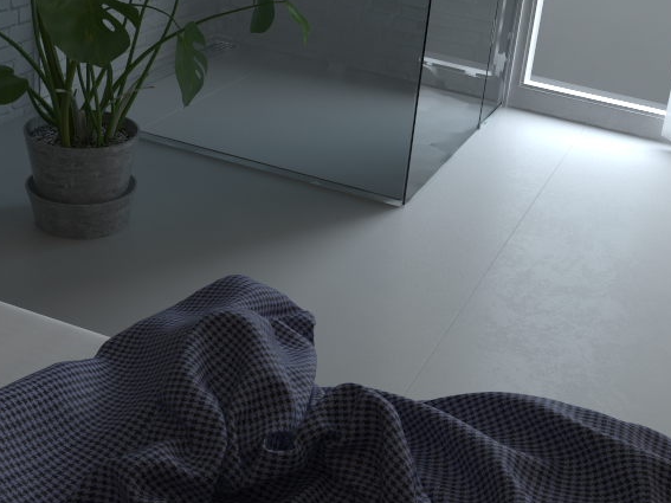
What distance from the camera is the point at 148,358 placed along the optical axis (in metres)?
1.46

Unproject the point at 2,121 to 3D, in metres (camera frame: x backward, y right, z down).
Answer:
(-3.64, -1.13, -0.45)

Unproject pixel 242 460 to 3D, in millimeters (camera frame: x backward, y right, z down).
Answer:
(-1283, -109, 247)

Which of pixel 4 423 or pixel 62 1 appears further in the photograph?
pixel 62 1

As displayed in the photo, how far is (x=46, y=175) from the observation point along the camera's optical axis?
286 cm

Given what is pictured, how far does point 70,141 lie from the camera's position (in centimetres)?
290

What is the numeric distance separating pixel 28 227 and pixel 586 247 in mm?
1630

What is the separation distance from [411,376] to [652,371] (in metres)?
0.62

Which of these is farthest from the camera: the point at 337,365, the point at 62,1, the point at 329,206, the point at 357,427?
the point at 329,206

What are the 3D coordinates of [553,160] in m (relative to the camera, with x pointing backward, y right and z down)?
(-3.81, 0.80, -0.34)

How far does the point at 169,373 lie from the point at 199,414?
0.27ft

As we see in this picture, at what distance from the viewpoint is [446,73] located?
338 cm

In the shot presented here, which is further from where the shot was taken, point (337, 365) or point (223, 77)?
point (223, 77)

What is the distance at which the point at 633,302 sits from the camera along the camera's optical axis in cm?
290

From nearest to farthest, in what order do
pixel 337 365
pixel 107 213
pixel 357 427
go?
pixel 357 427 < pixel 337 365 < pixel 107 213

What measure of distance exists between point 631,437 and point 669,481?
0.37 feet

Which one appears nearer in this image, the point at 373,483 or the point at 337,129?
the point at 373,483

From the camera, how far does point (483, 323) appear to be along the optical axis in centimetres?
273

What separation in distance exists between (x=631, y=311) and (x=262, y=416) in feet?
5.87

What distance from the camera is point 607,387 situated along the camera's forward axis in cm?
251

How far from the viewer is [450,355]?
2.58m

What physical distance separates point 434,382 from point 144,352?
1.12 meters

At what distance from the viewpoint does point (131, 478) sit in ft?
3.93
